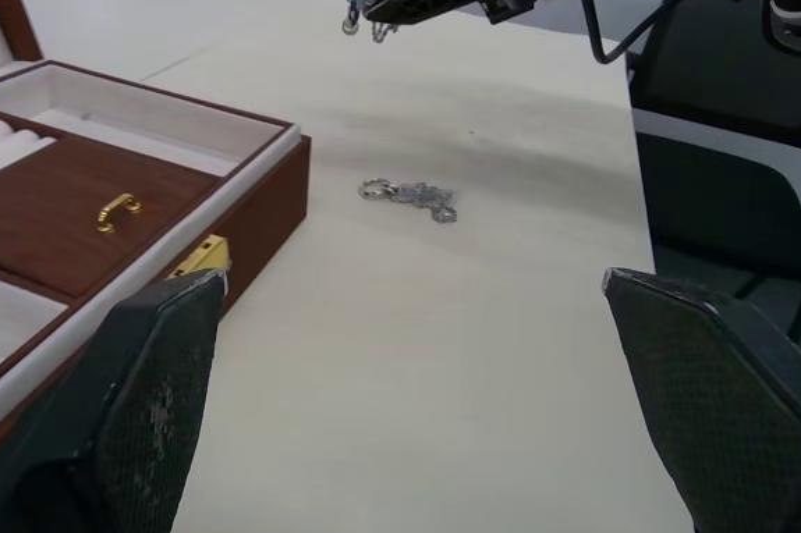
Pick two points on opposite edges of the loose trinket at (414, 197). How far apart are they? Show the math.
True size ≈ 6.0 cm
Opposite edges: (362, 183), (456, 209)
Size in pixels = √((456 − 362)² + (209 − 183)²) = 98 px
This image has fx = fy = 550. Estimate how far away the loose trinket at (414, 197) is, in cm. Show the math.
Distance from the camera = focal length × true size / size in pixels = 550 × 6.0 / 98 = 33.7 cm
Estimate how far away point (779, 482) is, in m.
0.060
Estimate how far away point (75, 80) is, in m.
0.306
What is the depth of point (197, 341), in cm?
8.6
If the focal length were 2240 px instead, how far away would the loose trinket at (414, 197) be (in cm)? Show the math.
Distance from the camera = focal length × true size / size in pixels = 2240 × 6.0 / 98 = 137.1 cm
